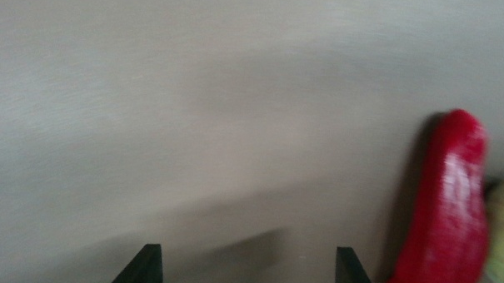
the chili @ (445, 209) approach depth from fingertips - 1.4 centimeters.
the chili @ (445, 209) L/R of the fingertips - Right.
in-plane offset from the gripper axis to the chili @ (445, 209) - Right: 10.7 centimeters; up: 2.6 centimeters.
